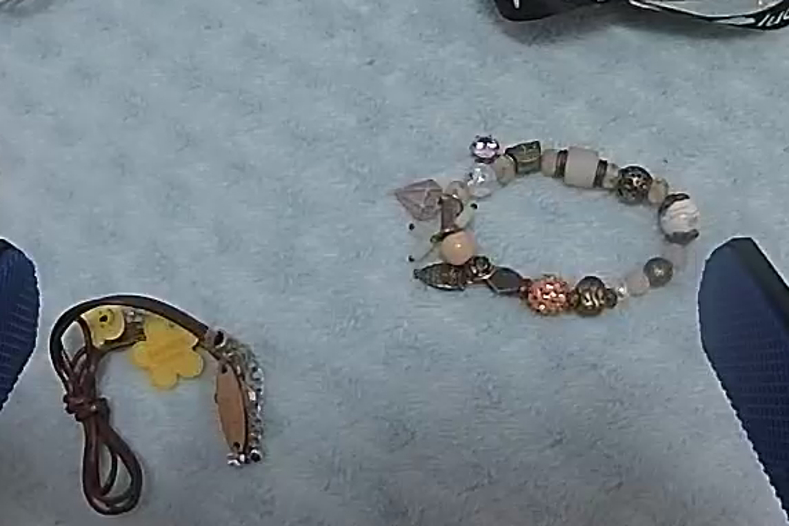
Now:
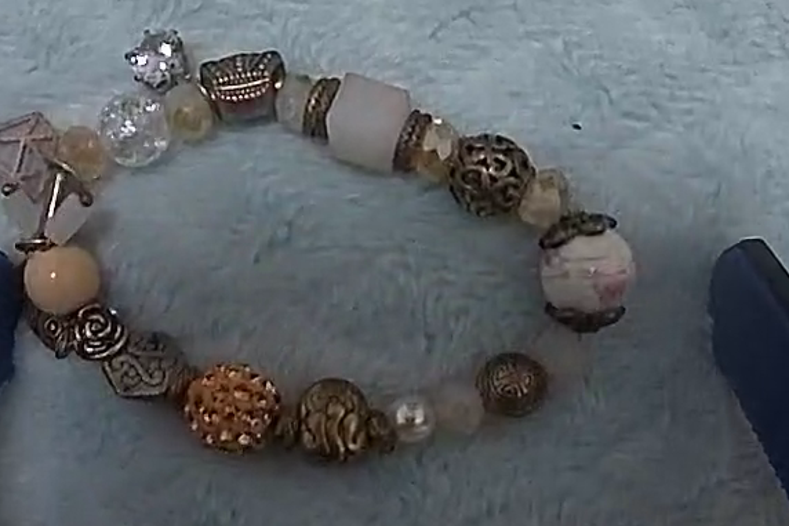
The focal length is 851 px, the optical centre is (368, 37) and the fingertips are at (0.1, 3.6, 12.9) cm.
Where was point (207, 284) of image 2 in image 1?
[522, 242]
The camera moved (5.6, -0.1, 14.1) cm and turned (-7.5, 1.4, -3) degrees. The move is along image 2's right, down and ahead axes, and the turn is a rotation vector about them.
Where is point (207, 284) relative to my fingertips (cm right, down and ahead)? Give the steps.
Same point in image 1: (522, 242)
Lens distortion: small
Corrected for the turn = (522, 242) rotated by (7.5, -1.4, 3) degrees = (490, 134)
Shift in x = 490 - 207 = 283 px
Pixels from centre = 490 - 368 = 122 px
Depth = (focal length · move right - pixels from centre · move ahead) / shift = (851 · 5.6 - 122 · 14.1) / 283 = (4765.6 - 1720.2) / 283 = 3045.4 / 283 = 10.8 cm
Right of the camera ≈ -2.1 cm
Down from the camera ≈ 3.3 cm
From the fingertips = (right, down, depth) - fingertips = (-2.1, 3.3, 10.8) - (0.1, 3.6, 12.9) = (-2.2, -0.3, -2.1) cm
Would the fingertips close on that exact spot? maybe
